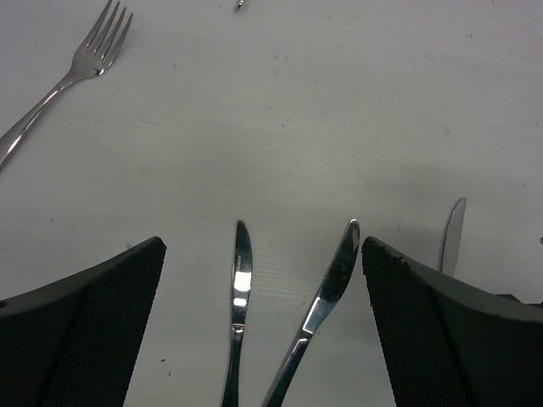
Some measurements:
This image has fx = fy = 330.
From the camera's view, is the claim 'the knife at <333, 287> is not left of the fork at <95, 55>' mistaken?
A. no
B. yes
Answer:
A. no
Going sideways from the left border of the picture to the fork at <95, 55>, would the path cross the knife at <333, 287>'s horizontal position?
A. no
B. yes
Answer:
A. no
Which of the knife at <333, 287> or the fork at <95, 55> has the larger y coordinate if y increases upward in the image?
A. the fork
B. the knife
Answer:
A. the fork
